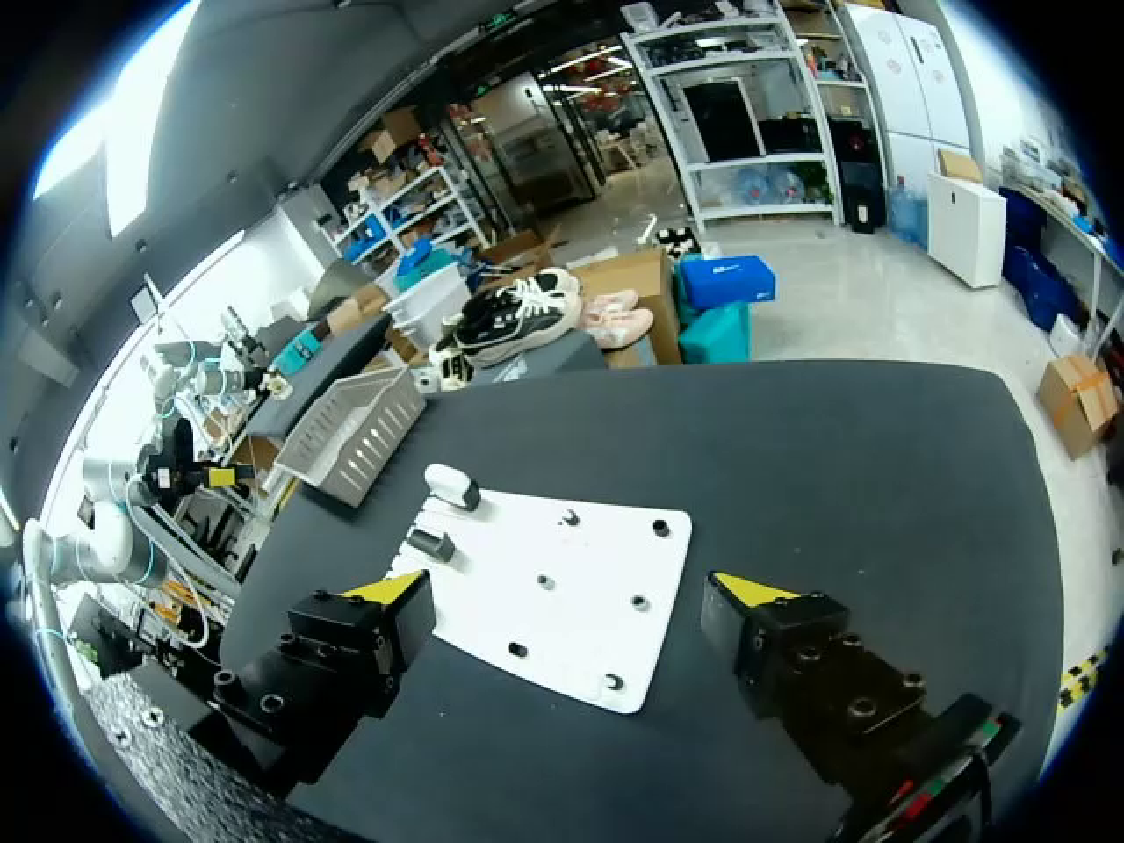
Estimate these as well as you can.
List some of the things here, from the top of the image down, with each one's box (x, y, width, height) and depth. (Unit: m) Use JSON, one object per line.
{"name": "cardboard box", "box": [574, 248, 109, 117], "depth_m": 1.125}
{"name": "blue box", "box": [683, 256, 92, 53], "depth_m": 1.128}
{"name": "white plastic bin", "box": [385, 263, 86, 86], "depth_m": 1.643}
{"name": "black sneaker", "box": [460, 267, 121, 56], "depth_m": 0.835}
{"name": "cardboard box", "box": [327, 283, 63, 52], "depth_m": 2.067}
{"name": "black sneaker", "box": [455, 285, 126, 82], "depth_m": 0.777}
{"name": "pink shoe", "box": [583, 290, 56, 37], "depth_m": 0.976}
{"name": "blue box", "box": [680, 304, 70, 60], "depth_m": 1.127}
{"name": "pink shoe", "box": [583, 309, 70, 42], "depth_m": 0.884}
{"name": "cardboard box", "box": [604, 335, 53, 34], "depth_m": 0.980}
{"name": "gray plastic basket", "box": [276, 367, 149, 139], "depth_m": 0.726}
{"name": "white plastic board", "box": [390, 490, 302, 223], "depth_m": 0.266}

